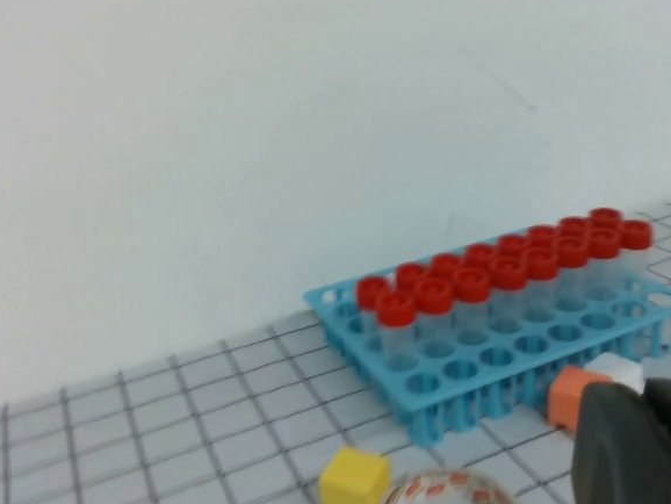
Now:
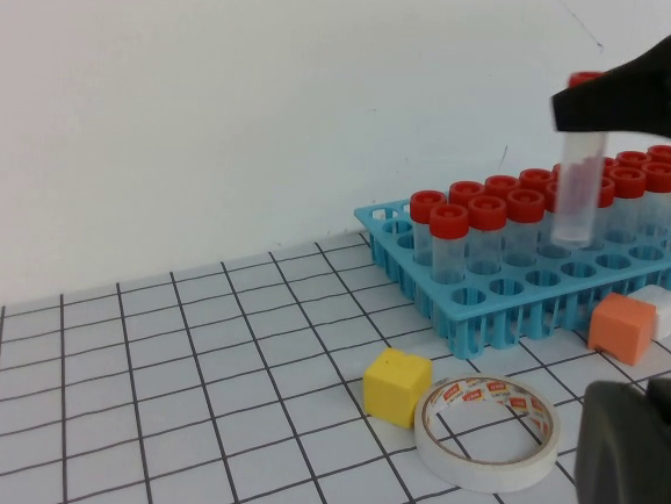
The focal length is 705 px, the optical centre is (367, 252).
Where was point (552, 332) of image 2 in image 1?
[511, 409]
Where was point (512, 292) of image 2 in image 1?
[467, 374]
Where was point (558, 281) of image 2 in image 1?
[512, 359]
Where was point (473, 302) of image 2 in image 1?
[428, 389]
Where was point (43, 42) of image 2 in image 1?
out of view
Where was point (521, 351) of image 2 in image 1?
[482, 433]
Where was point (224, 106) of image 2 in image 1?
[164, 200]
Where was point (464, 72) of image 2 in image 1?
[406, 146]
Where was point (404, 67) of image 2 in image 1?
[345, 146]
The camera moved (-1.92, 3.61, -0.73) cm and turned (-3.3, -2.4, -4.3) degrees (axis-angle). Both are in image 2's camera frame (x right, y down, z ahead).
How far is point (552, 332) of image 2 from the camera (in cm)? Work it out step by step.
In image 1: (511, 409)
Lens distortion: small
With the camera's turn undone = (511, 409) rotated by (3.3, 2.4, 4.3) degrees = (529, 380)
Parallax in y = 380 - 332 = 48 px
Pixels from centre = 380 - 252 = 128 px
Depth = (focal length * move down - pixels from centre * move ahead) / parallax = (705 * 3.61 - 128 * (-0.73)) / 48 = (2545.05 - (-93.44)) / 48 = 2638.49 / 48 = 55.0 cm
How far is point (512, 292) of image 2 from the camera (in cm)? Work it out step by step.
In image 1: (467, 374)
Lens distortion: small
With the camera's turn undone = (467, 374) rotated by (3.3, 2.4, 4.3) degrees = (488, 341)
Parallax in y = 341 - 292 = 49 px
Pixels from centre = 341 - 252 = 89 px
Depth = (focal length * move down - pixels from centre * move ahead) / parallax = (705 * 3.61 - 89 * (-0.73)) / 49 = (2545.05 - (-64.97)) / 49 = 2610.02 / 49 = 53.3 cm
